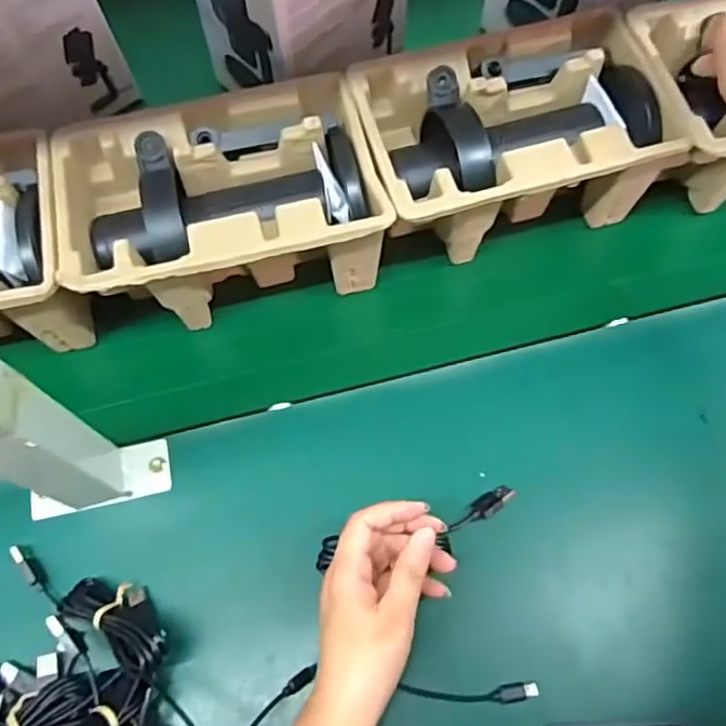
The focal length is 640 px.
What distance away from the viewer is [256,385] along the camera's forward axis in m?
0.57

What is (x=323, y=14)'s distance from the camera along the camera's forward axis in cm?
50.5

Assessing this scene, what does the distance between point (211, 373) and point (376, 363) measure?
150 millimetres

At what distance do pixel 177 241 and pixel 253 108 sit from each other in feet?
0.41

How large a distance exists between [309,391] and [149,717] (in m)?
0.28

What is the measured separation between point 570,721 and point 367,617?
162 mm

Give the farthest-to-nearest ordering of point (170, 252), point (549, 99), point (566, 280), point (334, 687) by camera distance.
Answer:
point (566, 280) → point (549, 99) → point (170, 252) → point (334, 687)

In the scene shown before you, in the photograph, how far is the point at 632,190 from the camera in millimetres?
511

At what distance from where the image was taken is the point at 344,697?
349 mm

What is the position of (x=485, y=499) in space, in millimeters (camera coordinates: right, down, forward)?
(86, 96, 449)

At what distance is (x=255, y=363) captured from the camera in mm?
571

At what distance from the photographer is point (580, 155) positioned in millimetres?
461

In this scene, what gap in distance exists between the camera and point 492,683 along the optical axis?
1.376 feet

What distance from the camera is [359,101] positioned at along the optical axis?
0.48 meters

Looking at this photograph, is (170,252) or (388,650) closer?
(388,650)

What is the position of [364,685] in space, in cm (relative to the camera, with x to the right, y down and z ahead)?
(0.1, 17.5, 34.8)

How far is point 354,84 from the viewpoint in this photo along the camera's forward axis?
48.1 centimetres

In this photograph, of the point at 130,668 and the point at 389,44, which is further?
the point at 389,44

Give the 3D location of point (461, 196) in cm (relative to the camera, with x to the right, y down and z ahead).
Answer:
(6.8, -11.5, 44.3)

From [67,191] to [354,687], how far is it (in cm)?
37.1

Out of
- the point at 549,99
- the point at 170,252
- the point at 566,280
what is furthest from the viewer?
the point at 566,280

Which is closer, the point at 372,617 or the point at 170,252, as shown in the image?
the point at 372,617

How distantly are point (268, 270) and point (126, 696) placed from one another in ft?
1.05
